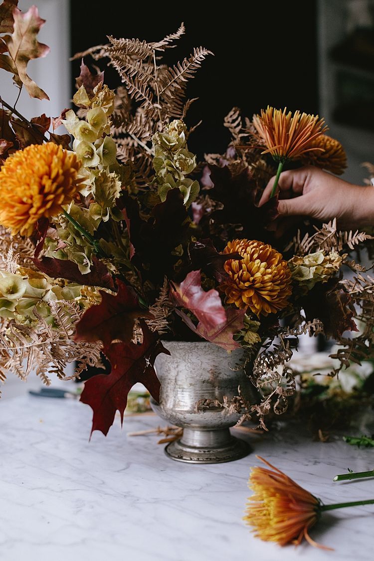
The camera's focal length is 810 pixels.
Question: How long is the vase foot base, measured along its longest visible side?
Answer: 12.8 cm

Question: camera to the red oak leaf located at (122, 378) distance pls
Answer: 102.2 cm

Question: Between the orange chrysanthemum located at (280, 507) and the pale green foliage located at (174, 162), which is further from where the shot was taken?
Answer: the pale green foliage

Question: In the real world, how wide is the red oak leaf located at (122, 378)?
Answer: 8.9 cm

Question: Is the breadth of the pale green foliage located at (174, 162) smaller than 10 cm?
Answer: yes

Question: The red oak leaf located at (122, 378) — how long is it?
Answer: 15.0 cm

Question: Is the silver pedestal vase located at (194, 387)'s width under 7 cm?
Answer: no

